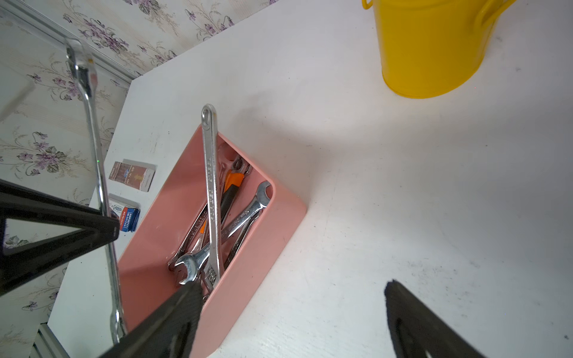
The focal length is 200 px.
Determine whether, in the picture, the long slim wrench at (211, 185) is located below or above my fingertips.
above

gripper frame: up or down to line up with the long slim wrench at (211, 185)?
down

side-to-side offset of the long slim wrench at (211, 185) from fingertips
0.093 m left

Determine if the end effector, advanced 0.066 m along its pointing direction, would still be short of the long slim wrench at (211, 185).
yes

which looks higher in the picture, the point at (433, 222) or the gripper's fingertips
the point at (433, 222)

